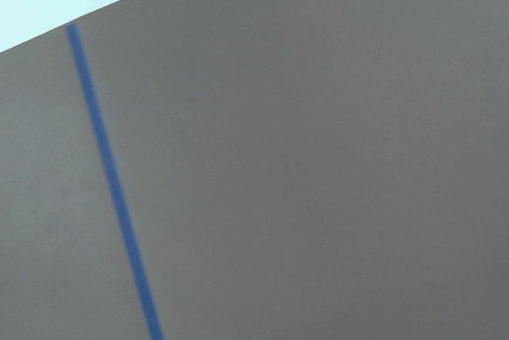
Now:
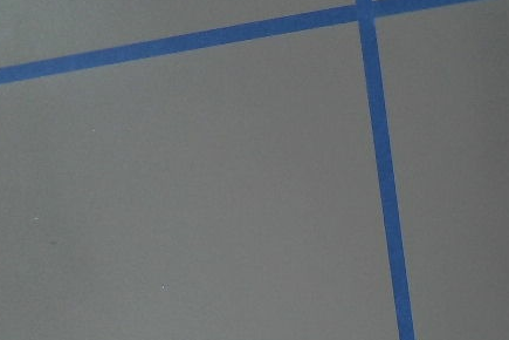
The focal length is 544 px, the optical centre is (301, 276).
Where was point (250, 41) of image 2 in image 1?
out of view
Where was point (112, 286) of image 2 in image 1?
out of view
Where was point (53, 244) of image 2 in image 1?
out of view
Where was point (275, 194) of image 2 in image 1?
out of view
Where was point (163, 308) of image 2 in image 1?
out of view
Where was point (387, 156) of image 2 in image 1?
out of view
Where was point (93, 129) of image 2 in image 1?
out of view
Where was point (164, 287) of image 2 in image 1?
out of view
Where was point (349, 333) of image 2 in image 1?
out of view
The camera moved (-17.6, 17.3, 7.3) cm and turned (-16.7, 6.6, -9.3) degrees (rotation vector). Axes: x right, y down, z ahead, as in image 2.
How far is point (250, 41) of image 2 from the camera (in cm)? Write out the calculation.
Same point in image 1: out of view, so can't triangulate
Depth: about 33.6 cm
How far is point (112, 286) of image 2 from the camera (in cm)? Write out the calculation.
Same point in image 1: out of view, so can't triangulate
Depth: about 36.2 cm
